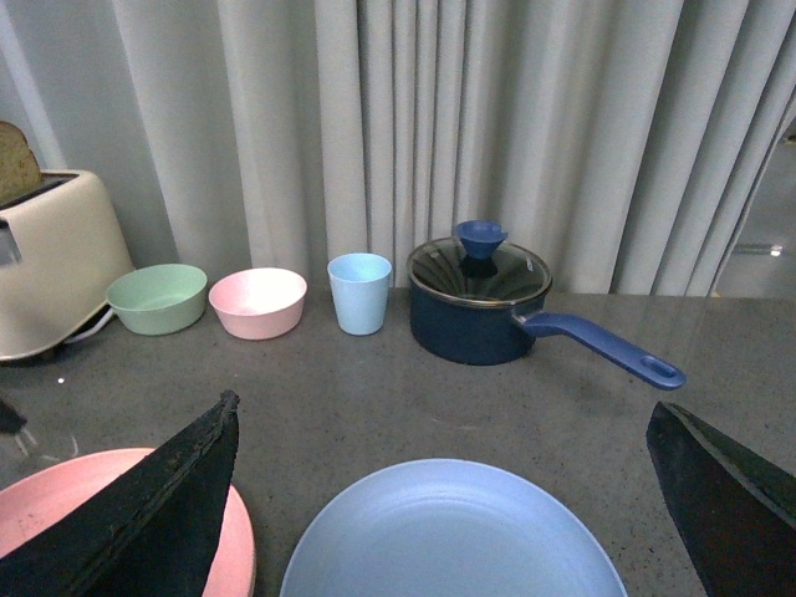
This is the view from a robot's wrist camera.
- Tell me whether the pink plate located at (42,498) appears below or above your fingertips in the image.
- below
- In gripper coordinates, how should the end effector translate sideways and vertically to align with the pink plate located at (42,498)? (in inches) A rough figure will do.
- 11 in left, then 9 in down
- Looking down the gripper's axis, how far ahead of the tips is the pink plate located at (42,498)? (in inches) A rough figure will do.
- 7 in
